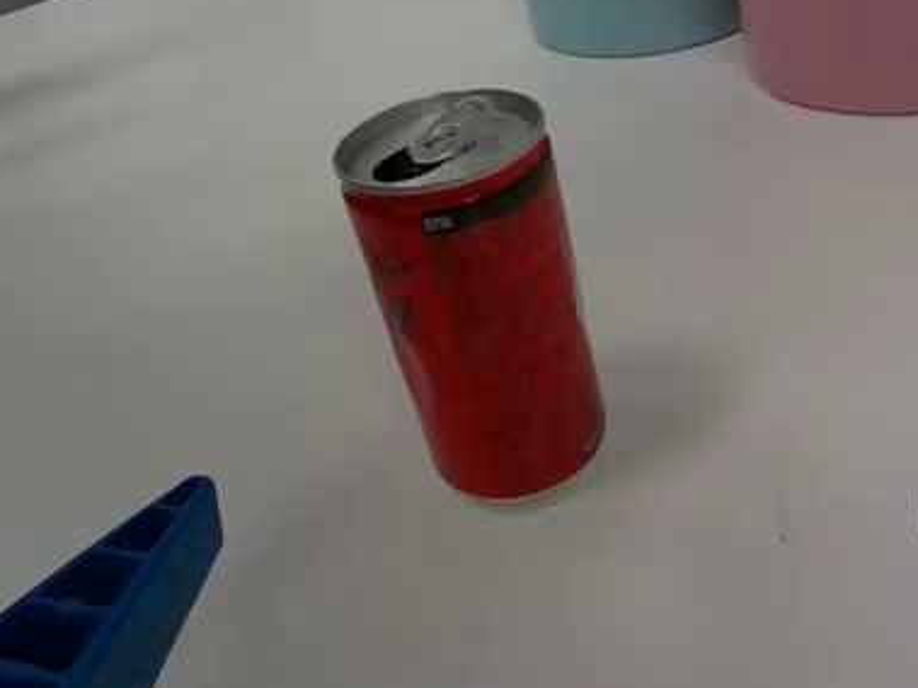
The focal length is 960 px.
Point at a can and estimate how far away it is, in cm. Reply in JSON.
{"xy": [475, 328], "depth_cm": 23.1}
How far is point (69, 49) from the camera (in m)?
0.750
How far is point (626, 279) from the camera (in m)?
0.347
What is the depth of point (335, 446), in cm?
29.6
